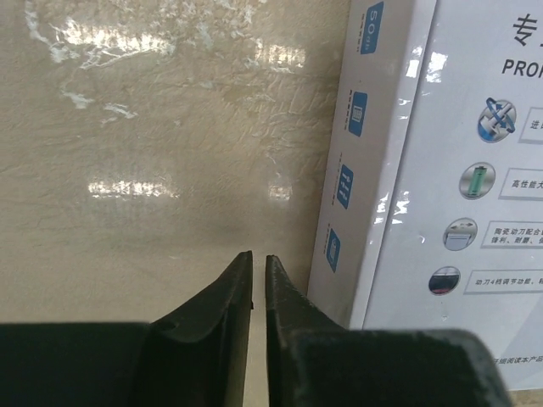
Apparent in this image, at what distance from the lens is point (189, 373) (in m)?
0.049

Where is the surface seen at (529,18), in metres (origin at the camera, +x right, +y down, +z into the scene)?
(0.073, -0.054, 0.094)

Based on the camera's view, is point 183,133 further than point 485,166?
Yes

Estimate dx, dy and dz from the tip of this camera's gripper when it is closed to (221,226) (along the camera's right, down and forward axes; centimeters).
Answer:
(-2.0, -1.4, 2.1)

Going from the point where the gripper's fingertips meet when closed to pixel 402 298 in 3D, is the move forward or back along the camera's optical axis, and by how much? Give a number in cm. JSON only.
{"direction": "back", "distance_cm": 2.3}

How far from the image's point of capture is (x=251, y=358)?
205 mm

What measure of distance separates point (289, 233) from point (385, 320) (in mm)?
67

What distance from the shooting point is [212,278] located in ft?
0.591

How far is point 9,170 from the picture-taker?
14.4 cm

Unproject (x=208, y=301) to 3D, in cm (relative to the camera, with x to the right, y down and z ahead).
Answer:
(-1.9, 2.6, 9.1)

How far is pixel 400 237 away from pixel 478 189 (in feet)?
0.104

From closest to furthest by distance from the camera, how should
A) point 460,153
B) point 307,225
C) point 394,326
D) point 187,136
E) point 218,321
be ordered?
1. point 218,321
2. point 460,153
3. point 394,326
4. point 187,136
5. point 307,225

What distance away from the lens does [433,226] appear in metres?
0.115

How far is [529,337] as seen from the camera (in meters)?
0.145

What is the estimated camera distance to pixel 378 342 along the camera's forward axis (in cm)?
3.3

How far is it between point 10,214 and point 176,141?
3.32 inches

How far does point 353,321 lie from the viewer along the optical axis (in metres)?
0.125

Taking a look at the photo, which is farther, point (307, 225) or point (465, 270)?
point (307, 225)

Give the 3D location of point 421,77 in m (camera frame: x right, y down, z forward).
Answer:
(0.042, -0.038, 0.096)

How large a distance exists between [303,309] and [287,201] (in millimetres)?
88

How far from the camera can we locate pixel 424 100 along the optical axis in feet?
0.322

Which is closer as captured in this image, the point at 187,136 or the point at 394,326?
the point at 394,326

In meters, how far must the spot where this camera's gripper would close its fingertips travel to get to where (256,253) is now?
0.030

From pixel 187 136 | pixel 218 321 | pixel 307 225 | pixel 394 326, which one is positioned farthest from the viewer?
pixel 307 225

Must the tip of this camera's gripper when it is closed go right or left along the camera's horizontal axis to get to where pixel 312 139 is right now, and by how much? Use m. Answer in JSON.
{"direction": "right", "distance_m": 0.025}

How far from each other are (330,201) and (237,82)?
6.8 cm

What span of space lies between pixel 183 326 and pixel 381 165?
0.242 feet
